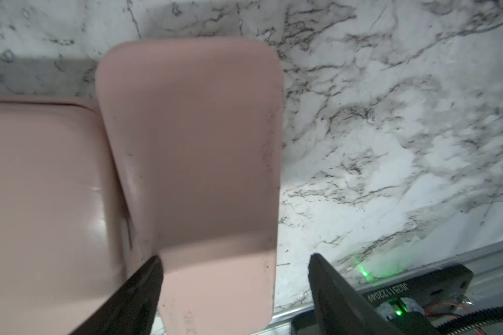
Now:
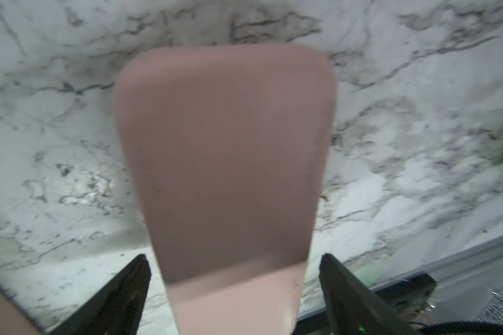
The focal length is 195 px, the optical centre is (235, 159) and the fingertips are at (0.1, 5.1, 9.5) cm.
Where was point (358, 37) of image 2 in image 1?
[387, 21]
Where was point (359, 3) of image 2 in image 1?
out of view
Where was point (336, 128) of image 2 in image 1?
[368, 103]
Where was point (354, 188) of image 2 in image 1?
[385, 162]
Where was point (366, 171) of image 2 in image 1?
[396, 145]
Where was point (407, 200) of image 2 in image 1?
[437, 179]
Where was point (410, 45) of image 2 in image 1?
[434, 28]
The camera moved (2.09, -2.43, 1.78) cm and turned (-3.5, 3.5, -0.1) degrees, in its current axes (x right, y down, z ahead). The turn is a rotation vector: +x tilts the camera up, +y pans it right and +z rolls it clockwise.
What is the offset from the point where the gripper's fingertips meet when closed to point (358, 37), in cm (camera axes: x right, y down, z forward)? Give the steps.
Match in image 1: (387, 21)
Lens distortion: small, but non-square pixels can throw off triangulation
Depth by eye ≈ 8.8 cm
Right of the camera ≈ 5.6 cm
Down from the camera ≈ -5.2 cm
From the fingertips = (right, down, depth) - fingertips = (5.6, -5.2, 8.8) - (0.1, 5.1, 9.5) = (5.5, -10.3, -0.7) cm
Would the fingertips close on that exact spot? no
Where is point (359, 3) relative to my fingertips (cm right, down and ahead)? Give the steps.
Match in image 1: out of view, so can't triangulate
Depth by eye ≈ 8.2 cm
Right of the camera ≈ 5.3 cm
Down from the camera ≈ -6.2 cm
From the fingertips = (right, down, depth) - fingertips = (5.3, -6.2, 8.2) - (0.1, 5.1, 9.5) = (5.2, -11.3, -1.3) cm
Would the fingertips close on that exact spot? no
